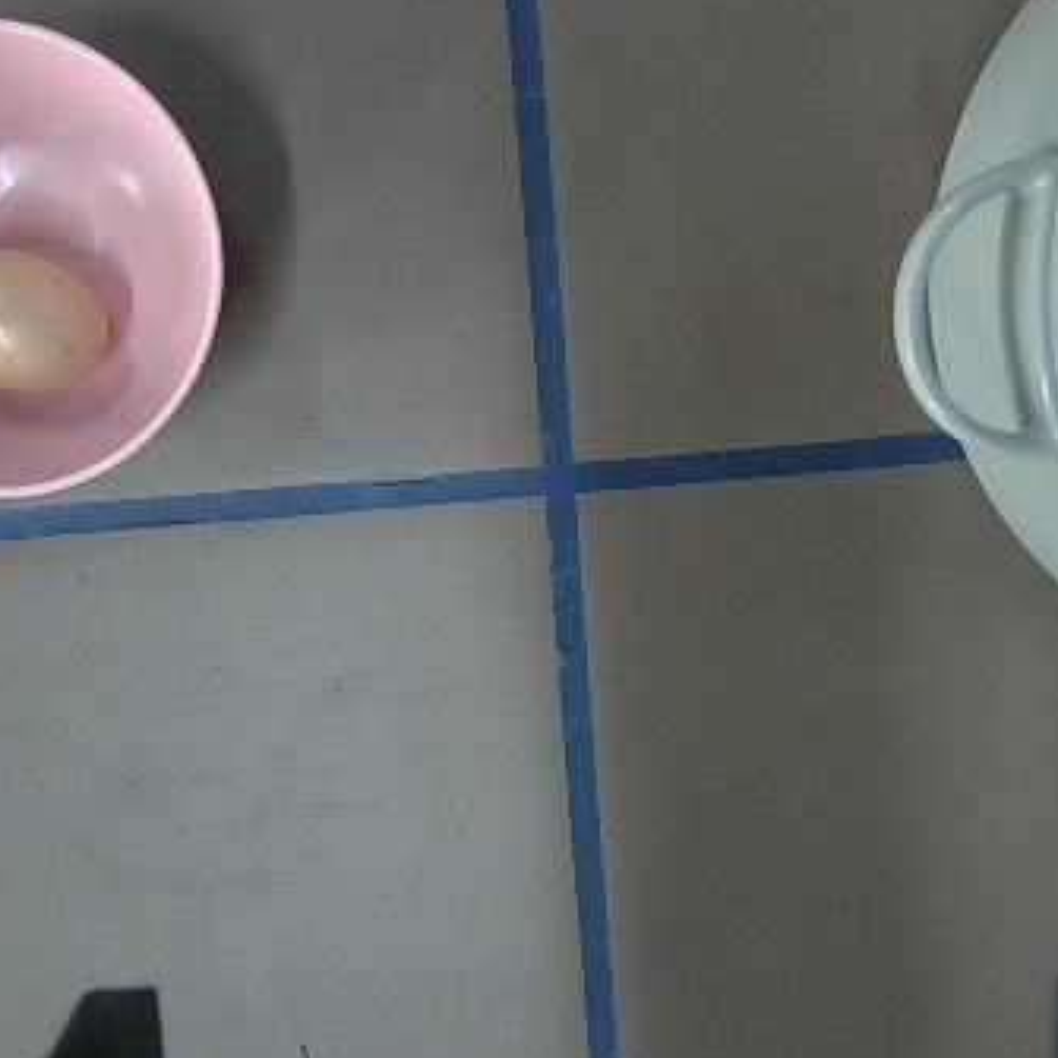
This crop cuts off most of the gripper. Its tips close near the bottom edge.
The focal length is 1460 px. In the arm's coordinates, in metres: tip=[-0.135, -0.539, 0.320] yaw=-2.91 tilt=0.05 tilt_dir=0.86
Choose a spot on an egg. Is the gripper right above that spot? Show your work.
Egg: at (7, 317)
Where the gripper would land: (558, 540)
Error right in the image ~ -0.164 m
Error up in the image ~ 0.074 m
Image right, in the arm's axes = (cos(yaw), sin(yaw)) = (cos(-2.91), sin(-2.91)) = (-0.973, -0.230)
Image up, in the arm's axes = (-sin(yaw), cos(yaw)) = (0.230, -0.973)
Move = error right * image right + error up * image up = -0.164 * (-0.973, -0.230) + 0.074 * (0.230, -0.973) = (0.177, -0.034) m
Target = tip + move = (-0.135, -0.539) + (0.177, -0.034) = (0.042, -0.573) m
Distance to move = sqrt(0.177**2 + (-0.034)**2) = 0.180 m
Lined up (within 0.02 m)? 0.180 >= 0.02, so no
